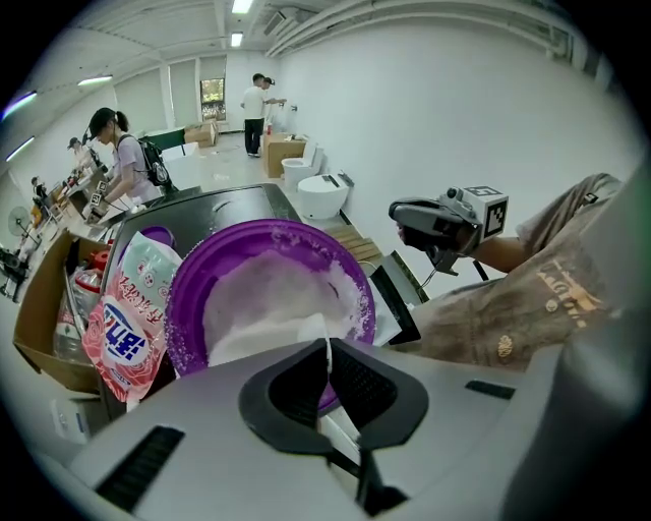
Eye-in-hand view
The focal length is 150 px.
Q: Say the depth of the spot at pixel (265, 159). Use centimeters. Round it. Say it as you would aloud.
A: two hundred twenty-seven centimetres
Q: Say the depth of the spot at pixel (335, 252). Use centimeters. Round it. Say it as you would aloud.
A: fifteen centimetres
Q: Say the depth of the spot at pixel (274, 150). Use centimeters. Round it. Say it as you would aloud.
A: two hundred seven centimetres
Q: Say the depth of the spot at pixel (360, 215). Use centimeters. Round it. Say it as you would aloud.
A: one hundred eighty-one centimetres
